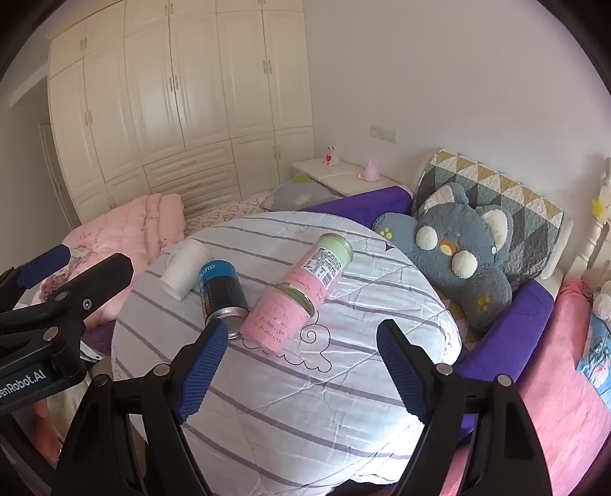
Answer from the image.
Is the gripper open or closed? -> The gripper is open.
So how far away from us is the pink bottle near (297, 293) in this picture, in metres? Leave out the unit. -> 0.284
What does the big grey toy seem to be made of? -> It seems to be made of soft plush fabric.
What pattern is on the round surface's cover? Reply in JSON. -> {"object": "round surface cover", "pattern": "stripes"}
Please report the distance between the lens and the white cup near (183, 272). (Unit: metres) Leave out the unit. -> 0.353
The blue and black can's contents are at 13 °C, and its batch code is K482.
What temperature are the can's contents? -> 13 °C
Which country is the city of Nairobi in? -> Nairobi is in Kenya.
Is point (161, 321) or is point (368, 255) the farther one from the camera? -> point (368, 255)
